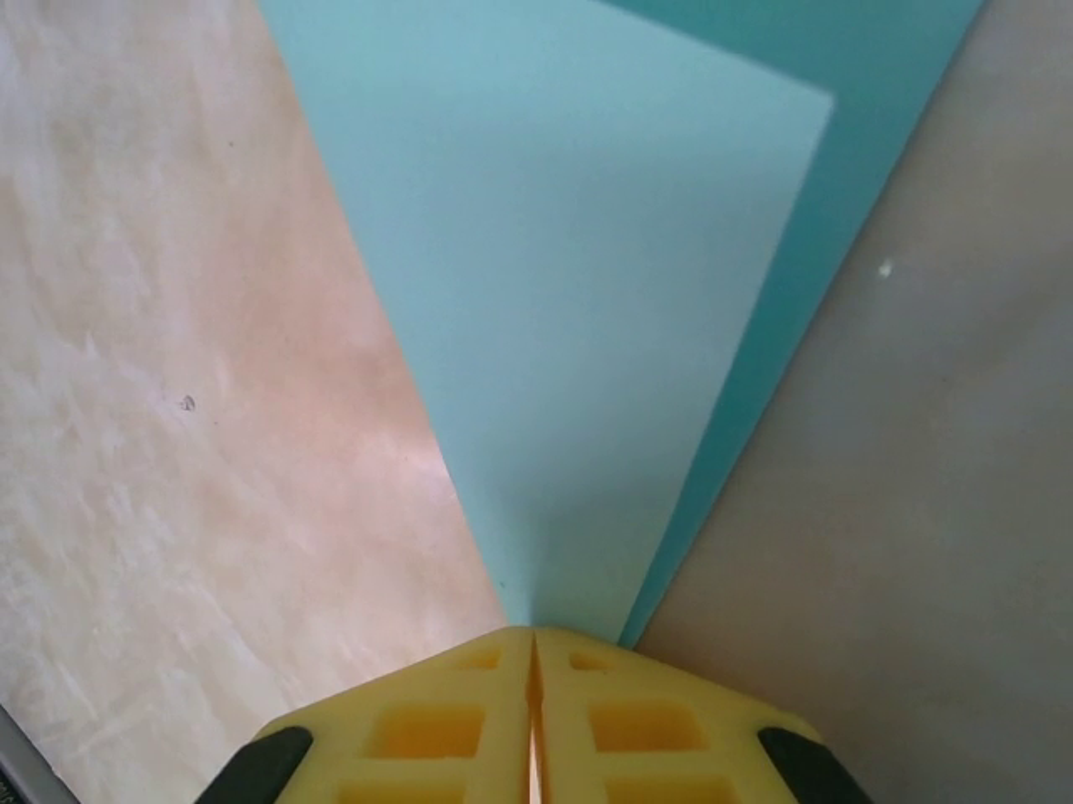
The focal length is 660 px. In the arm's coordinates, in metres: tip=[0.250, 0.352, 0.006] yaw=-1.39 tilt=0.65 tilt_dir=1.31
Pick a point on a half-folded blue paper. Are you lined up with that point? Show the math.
Half-folded blue paper: pixel (570, 335)
Where the gripper would land, going straight down: (544, 656)
Offset right in the picture ≈ 0.006 m
Offset up in the picture ≈ 0.047 m
Picture right, in the arm's axes = (cos(yaw), sin(yaw)) = (cos(-1.39), sin(-1.39)) = (0.180, -0.984)
Picture up, in the arm's axes = (-sin(yaw), cos(yaw)) = (0.984, 0.180)
Move = offset right · picture right + offset up · picture up = 0.006 · (0.180, -0.984) + 0.047 · (0.984, 0.180) = (0.047, 0.003) m
New position = tip + move = (0.250, 0.352) + (0.047, 0.003) = (0.297, 0.355) m
Length of the move = √(0.047² + 0.003²) = 0.047 m
Lined up (within 0.02 m)? 0.047 ≥ 0.02, so no
